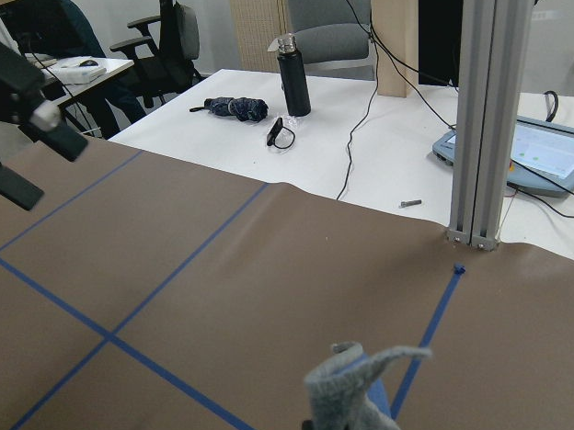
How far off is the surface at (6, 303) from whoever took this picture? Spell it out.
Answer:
seven hundred twenty-eight millimetres
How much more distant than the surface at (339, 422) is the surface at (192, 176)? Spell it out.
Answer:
seven hundred sixty-five millimetres
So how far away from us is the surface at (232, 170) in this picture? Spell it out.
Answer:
one thousand one hundred thirty-eight millimetres
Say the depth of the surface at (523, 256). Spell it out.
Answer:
six hundred three millimetres
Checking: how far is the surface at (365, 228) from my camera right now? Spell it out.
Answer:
seven hundred twelve millimetres
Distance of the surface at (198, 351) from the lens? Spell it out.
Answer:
five hundred eighty millimetres
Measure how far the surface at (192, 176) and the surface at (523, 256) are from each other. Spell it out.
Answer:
six hundred fifty-nine millimetres
